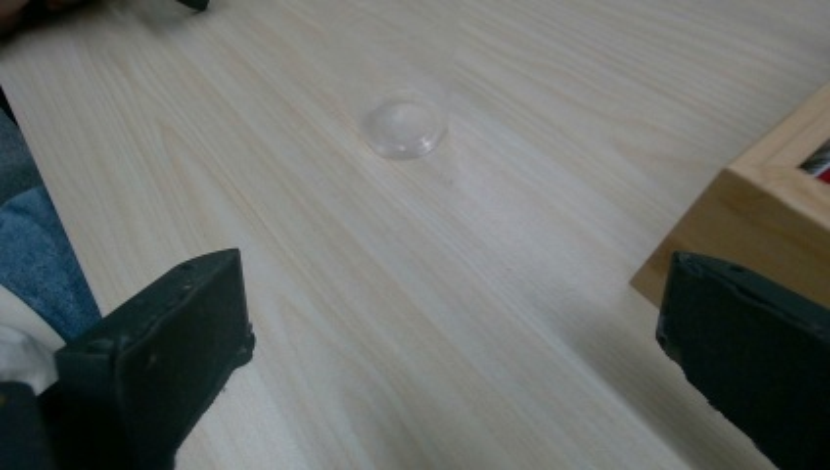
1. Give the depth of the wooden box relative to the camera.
0.114 metres.
